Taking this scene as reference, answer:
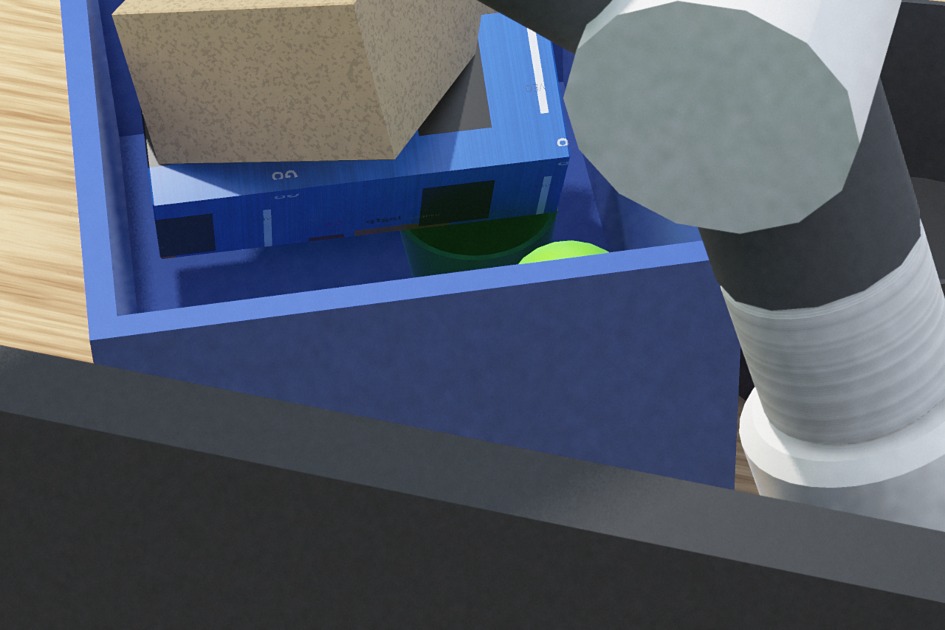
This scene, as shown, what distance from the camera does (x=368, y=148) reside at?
51.06 inches

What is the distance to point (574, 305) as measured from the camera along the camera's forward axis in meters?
1.207

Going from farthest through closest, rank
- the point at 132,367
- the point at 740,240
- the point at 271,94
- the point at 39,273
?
1. the point at 39,273
2. the point at 271,94
3. the point at 132,367
4. the point at 740,240

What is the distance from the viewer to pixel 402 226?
141.5 cm

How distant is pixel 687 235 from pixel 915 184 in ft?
1.034

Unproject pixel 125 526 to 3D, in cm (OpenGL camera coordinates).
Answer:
(-8.3, -5.0, -72.0)

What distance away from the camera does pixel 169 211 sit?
4.425ft

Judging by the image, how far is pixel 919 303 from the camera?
77.8cm

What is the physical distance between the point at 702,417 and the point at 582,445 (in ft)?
0.168

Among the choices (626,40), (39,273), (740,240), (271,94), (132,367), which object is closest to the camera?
(626,40)

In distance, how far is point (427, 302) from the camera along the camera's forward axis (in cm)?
119.3

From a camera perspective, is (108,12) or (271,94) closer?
(271,94)

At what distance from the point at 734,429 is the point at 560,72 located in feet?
1.262

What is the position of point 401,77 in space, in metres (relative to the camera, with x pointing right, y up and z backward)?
(-0.031, 0.102, -1.300)

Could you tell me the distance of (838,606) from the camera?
66.5 centimetres

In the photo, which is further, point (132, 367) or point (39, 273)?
point (39, 273)

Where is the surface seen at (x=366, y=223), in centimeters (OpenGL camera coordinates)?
(-4.9, 4.3, -140.4)

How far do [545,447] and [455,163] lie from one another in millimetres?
157

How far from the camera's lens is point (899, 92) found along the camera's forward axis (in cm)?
151.4

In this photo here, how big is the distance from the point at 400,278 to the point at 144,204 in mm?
145

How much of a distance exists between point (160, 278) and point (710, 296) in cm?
39.3

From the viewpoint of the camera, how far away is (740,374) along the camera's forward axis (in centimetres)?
143.9
